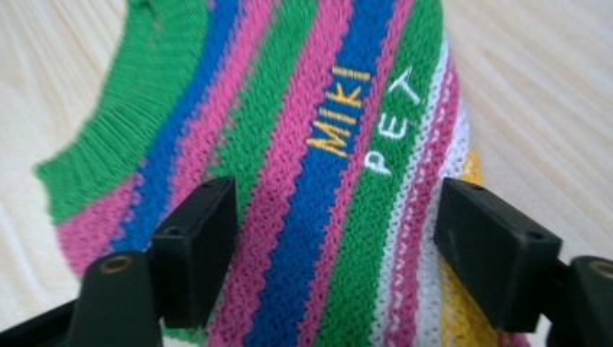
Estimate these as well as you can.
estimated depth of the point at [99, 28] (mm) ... 142
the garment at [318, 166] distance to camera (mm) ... 94
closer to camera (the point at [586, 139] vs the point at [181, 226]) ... point at [181, 226]
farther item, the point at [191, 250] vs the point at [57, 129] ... point at [57, 129]
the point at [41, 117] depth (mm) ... 133
